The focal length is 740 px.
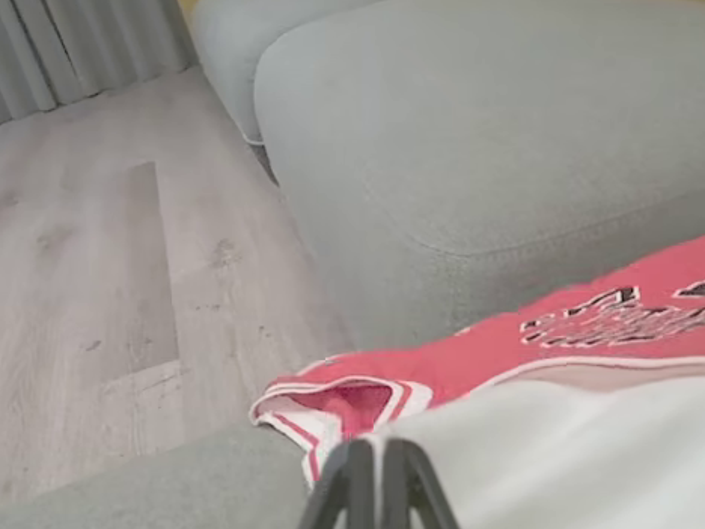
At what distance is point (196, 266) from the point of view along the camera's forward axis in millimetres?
1488

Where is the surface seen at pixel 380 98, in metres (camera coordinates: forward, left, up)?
(0.871, -0.032, 0.182)

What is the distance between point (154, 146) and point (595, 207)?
2032 mm

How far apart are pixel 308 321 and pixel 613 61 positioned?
2.019ft

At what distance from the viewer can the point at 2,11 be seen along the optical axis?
322.5 cm

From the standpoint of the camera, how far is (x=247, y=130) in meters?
1.803

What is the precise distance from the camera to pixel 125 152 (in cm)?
241.6

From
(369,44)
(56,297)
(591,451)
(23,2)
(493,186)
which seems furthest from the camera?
(23,2)

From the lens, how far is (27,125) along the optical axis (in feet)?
10.387

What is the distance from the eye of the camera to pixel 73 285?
154.5cm

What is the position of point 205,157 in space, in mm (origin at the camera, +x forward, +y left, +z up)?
(2152, 407, 290)

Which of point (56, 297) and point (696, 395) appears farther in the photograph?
point (56, 297)

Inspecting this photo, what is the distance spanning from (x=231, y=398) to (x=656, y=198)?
0.672 metres

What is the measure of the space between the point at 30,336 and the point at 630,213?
1166mm

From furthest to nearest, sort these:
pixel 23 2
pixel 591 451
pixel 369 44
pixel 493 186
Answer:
pixel 23 2, pixel 369 44, pixel 493 186, pixel 591 451

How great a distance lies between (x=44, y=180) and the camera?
7.685ft

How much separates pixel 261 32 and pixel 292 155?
28.88 inches

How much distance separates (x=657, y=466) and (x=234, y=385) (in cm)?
97.1

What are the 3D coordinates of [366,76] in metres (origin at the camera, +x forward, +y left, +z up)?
(0.966, -0.018, 0.228)

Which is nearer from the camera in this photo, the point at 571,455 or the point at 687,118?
the point at 571,455

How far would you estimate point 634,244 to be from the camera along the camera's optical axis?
54.0cm

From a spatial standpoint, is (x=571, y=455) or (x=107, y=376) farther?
(x=107, y=376)

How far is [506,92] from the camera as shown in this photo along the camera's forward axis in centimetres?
75.1
